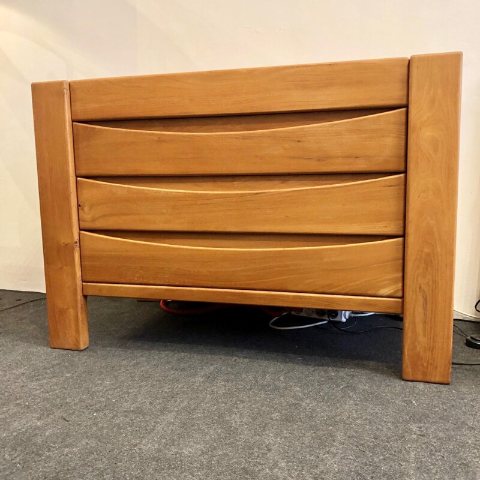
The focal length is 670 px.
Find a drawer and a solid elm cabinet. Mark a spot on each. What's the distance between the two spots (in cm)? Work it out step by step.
Drawer: pixel (246, 149), depth ≈ 182.9 cm
Solid elm cabinet: pixel (257, 194), depth ≈ 183.6 cm
Gap in the image plane ≈ 12.6 cm
Depth gap = 183.6 - 182.9 = 0.7 cm
Straight-line distance = √(gap in the image plane² + depth gap²) = √(12.6² + 0.7²) = 12.6 cm
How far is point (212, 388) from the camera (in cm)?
174.2
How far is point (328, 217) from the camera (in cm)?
179.8
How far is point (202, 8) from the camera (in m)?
2.46
